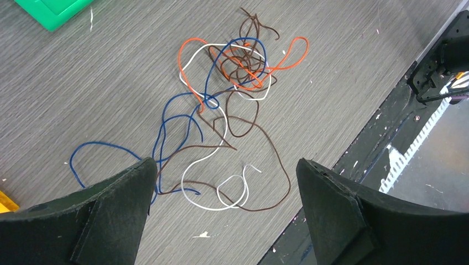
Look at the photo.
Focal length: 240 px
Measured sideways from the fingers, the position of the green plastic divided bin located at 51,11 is 0.163 meters to the left.
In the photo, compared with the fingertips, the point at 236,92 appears higher.
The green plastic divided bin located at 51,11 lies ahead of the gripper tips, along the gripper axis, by 0.142 meters.
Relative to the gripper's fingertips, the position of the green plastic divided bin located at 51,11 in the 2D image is higher.
